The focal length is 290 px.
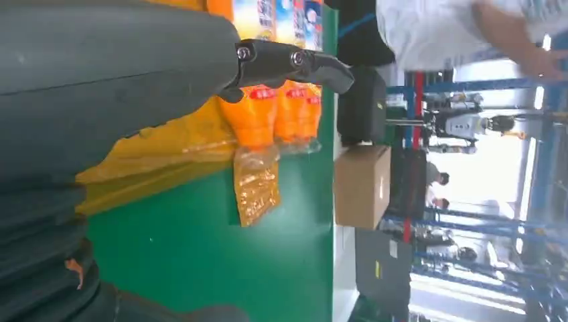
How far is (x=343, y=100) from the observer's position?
849mm

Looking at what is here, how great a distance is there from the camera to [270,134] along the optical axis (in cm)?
39.7

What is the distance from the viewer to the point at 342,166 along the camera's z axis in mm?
853

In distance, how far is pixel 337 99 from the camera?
84.8cm

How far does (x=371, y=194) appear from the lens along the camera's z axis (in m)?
0.83

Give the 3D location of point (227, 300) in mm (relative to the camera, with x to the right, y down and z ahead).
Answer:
(-94, 214, 443)

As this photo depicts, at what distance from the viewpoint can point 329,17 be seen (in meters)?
0.73

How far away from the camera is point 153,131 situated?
30.8 centimetres

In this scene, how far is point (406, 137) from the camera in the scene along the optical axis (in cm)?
236.6

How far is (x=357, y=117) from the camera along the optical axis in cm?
84.7

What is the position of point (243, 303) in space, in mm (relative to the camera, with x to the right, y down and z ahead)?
(-75, 236, 479)

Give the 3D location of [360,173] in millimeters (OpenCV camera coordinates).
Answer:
(210, 31, 834)
